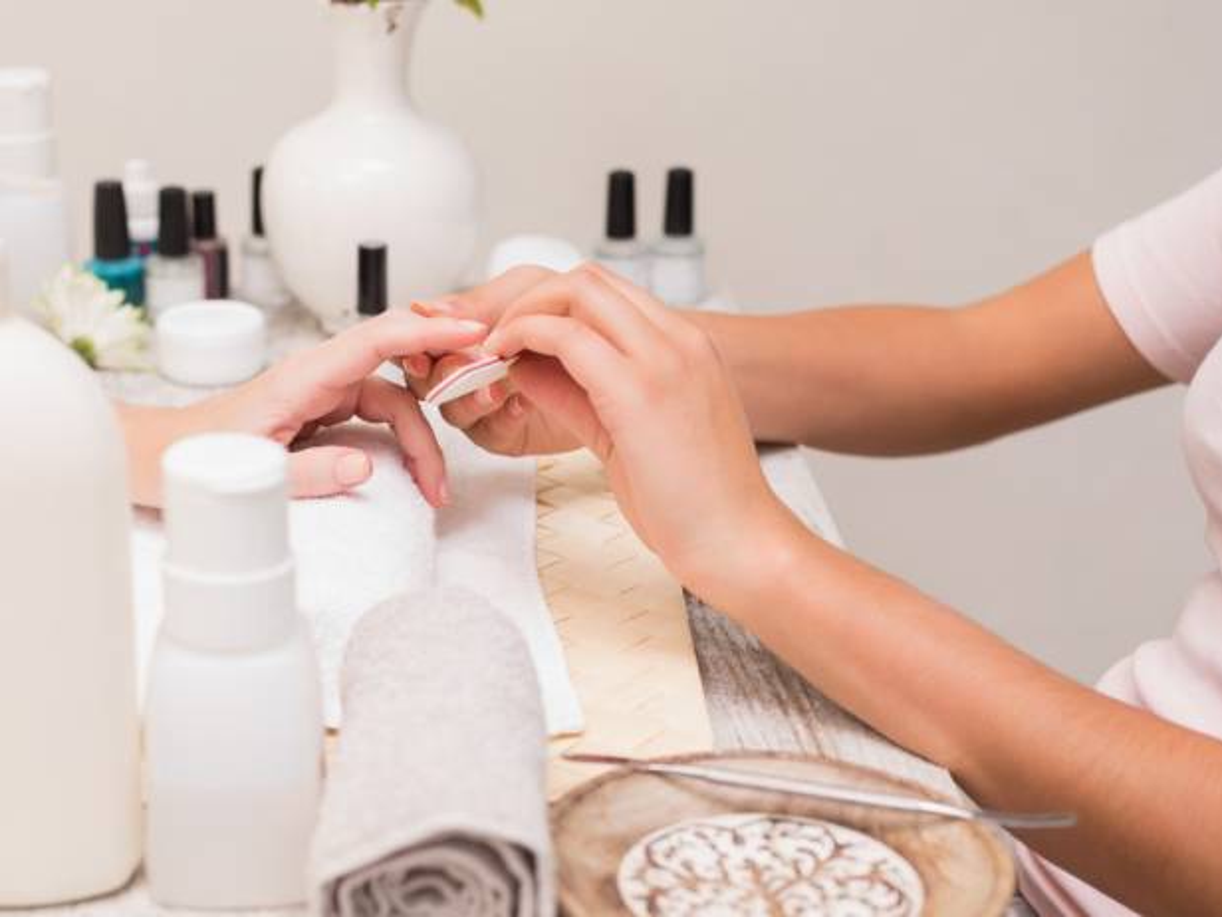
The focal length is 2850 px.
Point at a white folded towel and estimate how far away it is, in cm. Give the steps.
Location: (403, 554)
Edge pixels: (133, 542), (534, 562)
Apparent span = sqrt((534 - 133)^2 + (562 - 542)^2) = 401 px
Physical span: about 15.5 cm
Distance from the camera = focal length * physical span / apparent span = 2850 * 15.5 / 401 = 110.2 cm
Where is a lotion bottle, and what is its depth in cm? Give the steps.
Location: (28, 159)
Edge pixels: (12, 68), (36, 316)
Apparent span = sqrt((36 - 12)^2 + (316 - 68)^2) = 249 px
Physical span: about 12.7 cm
Distance from the camera = focal length * physical span / apparent span = 2850 * 12.7 / 249 = 145.4 cm
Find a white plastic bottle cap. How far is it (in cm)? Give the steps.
Location: (227, 542)
Edge pixels: (223, 433), (233, 648)
Apparent span = sqrt((233 - 223)^2 + (648 - 433)^2) = 215 px
Physical span: about 6.3 cm
Distance from the camera = focal length * physical span / apparent span = 2850 * 6.3 / 215 = 83.5 cm
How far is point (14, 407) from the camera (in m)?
0.818
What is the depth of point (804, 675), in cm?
104.6
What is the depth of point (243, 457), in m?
0.836
